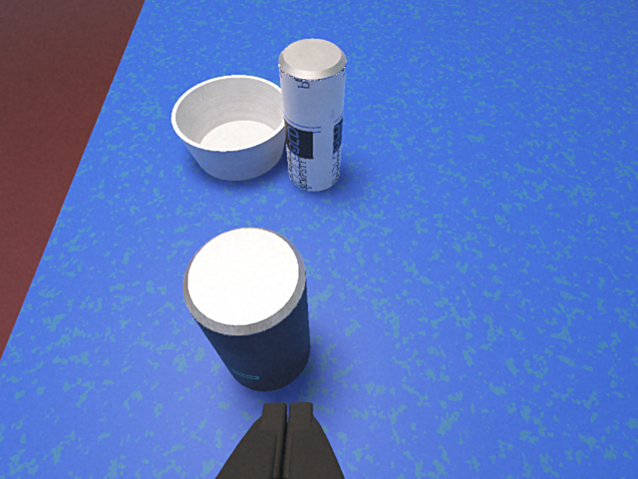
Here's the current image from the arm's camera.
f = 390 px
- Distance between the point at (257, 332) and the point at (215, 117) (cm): 32.5 centimetres
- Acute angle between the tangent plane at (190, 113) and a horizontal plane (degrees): 78°
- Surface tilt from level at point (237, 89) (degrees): 78°
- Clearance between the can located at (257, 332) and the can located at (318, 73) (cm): 13.0 centimetres
